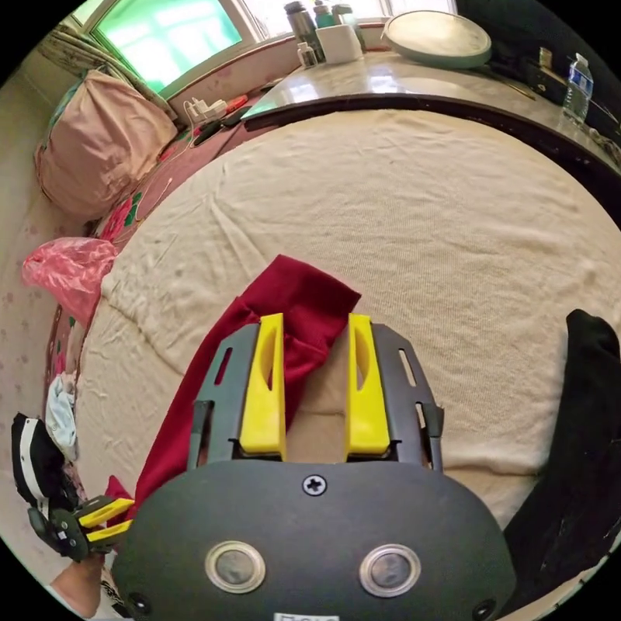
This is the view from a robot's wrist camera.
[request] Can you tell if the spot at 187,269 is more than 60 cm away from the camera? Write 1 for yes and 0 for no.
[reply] 0
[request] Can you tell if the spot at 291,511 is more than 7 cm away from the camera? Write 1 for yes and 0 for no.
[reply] 0
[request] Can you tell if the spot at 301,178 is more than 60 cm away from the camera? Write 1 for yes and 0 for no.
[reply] 0
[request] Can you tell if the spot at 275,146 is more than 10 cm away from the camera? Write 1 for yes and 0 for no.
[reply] 1
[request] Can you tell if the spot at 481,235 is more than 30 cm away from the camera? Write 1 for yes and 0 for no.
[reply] 0
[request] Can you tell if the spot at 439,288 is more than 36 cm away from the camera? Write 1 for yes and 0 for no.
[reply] 0
